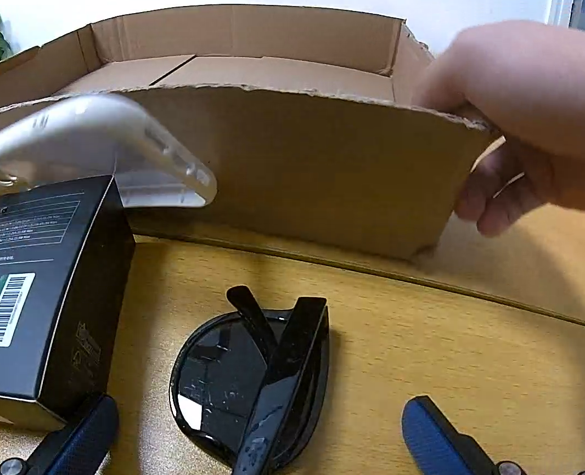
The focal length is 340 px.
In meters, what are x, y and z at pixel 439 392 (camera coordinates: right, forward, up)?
(0.062, 0.118, -0.060)

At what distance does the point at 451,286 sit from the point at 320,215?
7.7 cm

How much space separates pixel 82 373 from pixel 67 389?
1.2cm

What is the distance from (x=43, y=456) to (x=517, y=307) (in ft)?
0.71

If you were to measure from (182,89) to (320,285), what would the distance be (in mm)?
100

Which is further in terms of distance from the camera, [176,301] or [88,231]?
[176,301]

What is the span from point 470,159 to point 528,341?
0.10 m

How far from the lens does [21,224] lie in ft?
0.34

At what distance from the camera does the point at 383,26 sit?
1.030 ft

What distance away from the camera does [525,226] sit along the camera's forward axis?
21.3cm

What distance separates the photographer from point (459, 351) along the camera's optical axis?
0.13 meters

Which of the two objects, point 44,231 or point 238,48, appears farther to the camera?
point 238,48

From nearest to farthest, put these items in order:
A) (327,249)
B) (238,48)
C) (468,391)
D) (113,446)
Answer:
(113,446), (468,391), (327,249), (238,48)

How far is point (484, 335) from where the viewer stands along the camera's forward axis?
14.0 centimetres

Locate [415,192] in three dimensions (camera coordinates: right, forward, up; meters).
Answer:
(0.050, 0.130, 0.019)

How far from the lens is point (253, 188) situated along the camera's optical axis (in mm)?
143

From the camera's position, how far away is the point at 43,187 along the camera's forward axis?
12.1 centimetres

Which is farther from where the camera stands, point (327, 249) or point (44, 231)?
point (327, 249)

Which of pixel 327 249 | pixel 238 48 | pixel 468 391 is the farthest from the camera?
pixel 238 48

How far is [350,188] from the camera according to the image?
134mm

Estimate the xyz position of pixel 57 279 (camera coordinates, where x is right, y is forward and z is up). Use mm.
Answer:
(-73, 87, -10)

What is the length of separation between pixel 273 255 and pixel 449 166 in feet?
0.29

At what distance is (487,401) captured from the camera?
11.6cm
